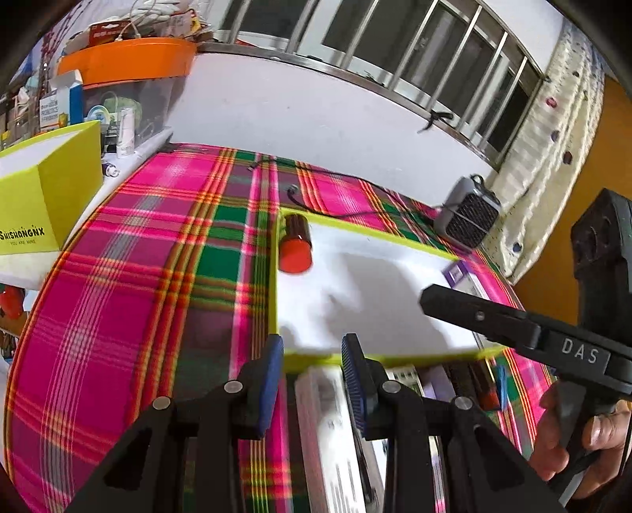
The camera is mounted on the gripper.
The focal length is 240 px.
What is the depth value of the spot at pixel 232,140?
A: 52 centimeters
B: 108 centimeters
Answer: A
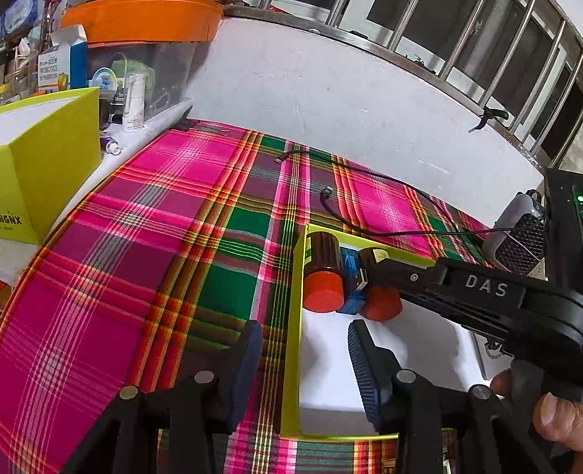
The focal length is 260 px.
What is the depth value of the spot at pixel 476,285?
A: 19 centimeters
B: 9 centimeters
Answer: B
